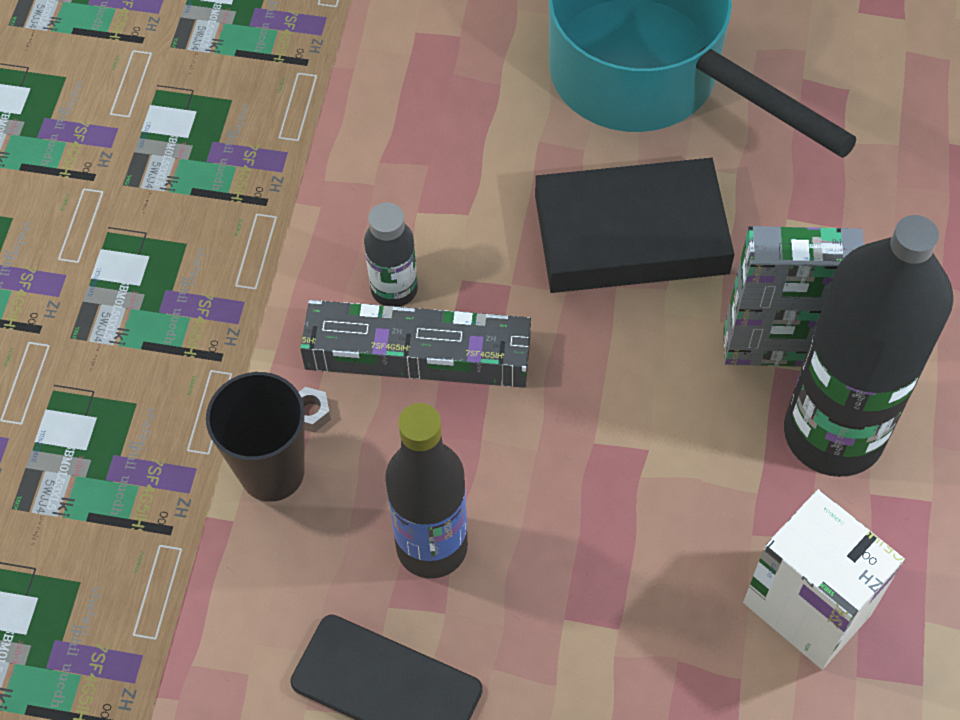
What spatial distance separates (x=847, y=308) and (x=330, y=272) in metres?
0.504

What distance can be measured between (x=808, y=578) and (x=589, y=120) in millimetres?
547

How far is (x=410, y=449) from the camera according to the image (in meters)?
1.147

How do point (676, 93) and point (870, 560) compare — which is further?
point (676, 93)

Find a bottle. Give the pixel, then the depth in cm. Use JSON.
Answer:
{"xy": [390, 256], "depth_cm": 137.6}

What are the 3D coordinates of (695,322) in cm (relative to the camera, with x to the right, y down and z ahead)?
(19.3, -3.4, 143.8)

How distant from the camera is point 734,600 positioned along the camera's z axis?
131.3 centimetres

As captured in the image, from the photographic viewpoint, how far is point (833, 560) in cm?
119.5

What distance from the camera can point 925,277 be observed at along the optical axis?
3.717ft

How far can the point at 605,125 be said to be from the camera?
1539 mm

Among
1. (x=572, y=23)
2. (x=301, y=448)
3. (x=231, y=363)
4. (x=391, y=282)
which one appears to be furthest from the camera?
(x=231, y=363)

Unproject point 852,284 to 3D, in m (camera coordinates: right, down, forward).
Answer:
(0.269, -0.055, 1.163)

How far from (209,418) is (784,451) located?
48.7 cm

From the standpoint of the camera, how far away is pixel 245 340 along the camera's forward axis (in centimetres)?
224.4

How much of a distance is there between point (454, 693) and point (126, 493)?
0.978 meters

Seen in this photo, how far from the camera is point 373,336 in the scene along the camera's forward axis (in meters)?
1.390

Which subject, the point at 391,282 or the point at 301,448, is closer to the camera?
the point at 301,448

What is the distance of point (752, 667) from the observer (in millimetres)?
1286
